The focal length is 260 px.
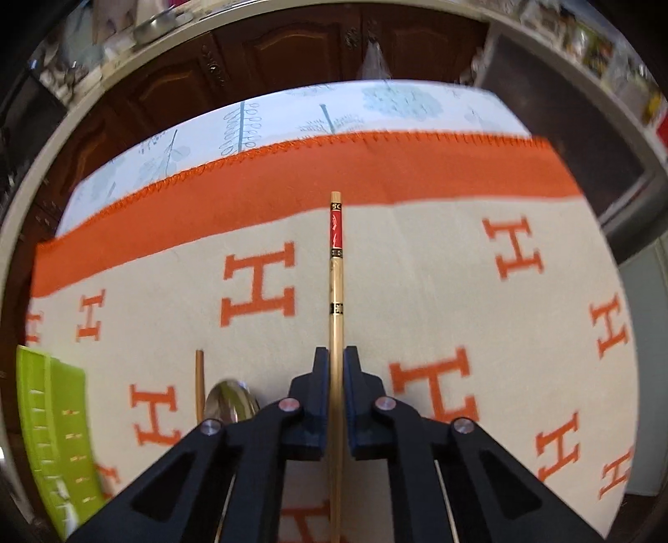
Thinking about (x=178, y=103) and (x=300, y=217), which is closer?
(x=300, y=217)

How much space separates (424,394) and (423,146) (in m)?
0.19

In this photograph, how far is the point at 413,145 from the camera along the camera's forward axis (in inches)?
7.23

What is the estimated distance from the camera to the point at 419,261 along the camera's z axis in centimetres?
14.9

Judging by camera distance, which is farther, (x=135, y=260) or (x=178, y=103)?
(x=178, y=103)

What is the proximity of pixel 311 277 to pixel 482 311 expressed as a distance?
106 mm

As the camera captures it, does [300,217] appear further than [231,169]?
No

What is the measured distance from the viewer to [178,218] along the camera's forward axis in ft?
0.56

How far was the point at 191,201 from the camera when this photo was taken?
17.5cm

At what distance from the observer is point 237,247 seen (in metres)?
0.16

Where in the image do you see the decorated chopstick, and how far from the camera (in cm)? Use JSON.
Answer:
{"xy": [336, 267], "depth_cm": 13.9}

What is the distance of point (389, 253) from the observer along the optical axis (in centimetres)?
15.2

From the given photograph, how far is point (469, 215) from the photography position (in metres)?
0.16

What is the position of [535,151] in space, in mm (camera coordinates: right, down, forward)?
(215, -146, 182)

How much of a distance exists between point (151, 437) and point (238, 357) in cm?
9.5

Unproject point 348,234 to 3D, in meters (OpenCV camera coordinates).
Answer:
(0.008, -0.033, 0.157)

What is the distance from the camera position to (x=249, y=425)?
6.9 cm

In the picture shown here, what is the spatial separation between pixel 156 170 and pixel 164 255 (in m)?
0.13
